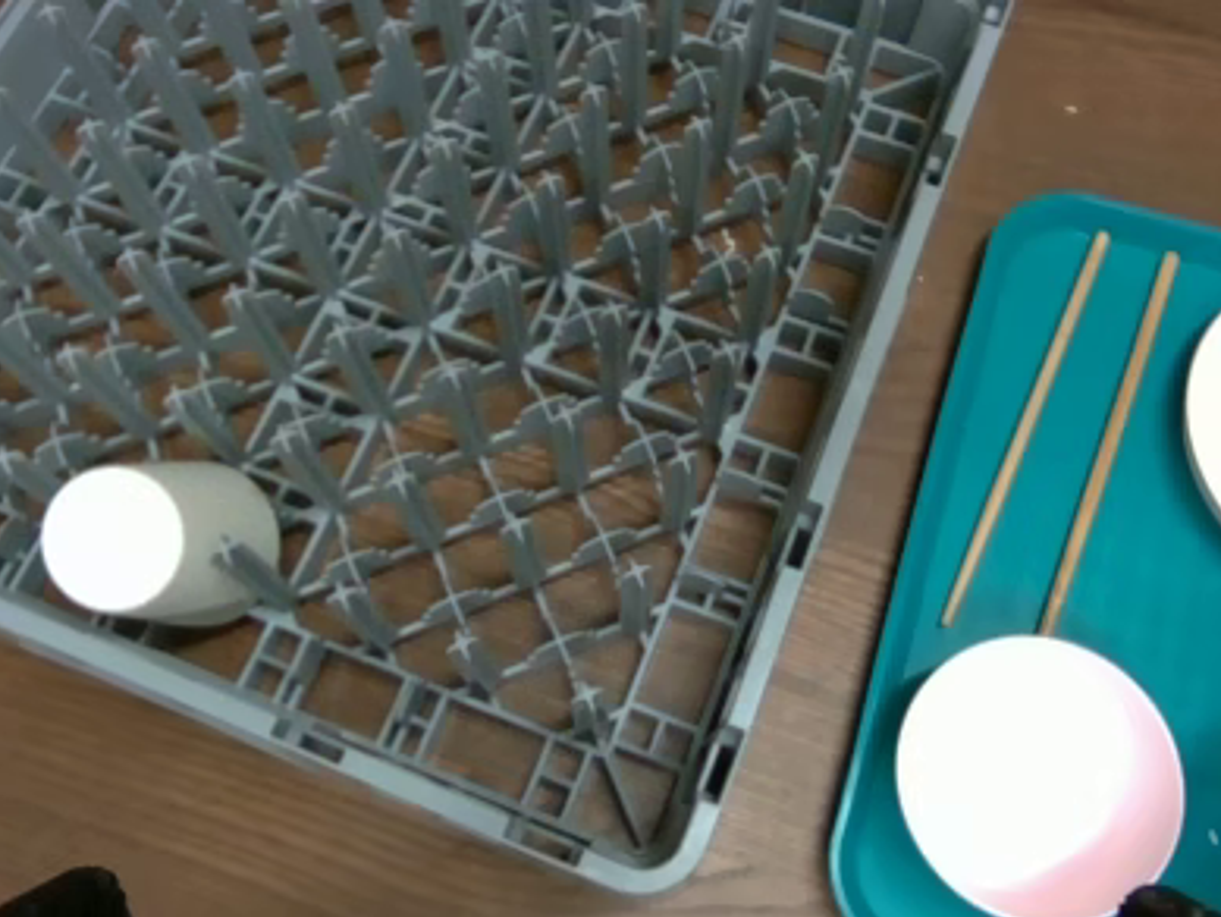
The white cup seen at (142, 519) would fall on which page of a book spread, left or right, if the image is printed as-is? Answer: left
After flipping this image so left swaps with right, is the white cup on the left or right? Answer: right
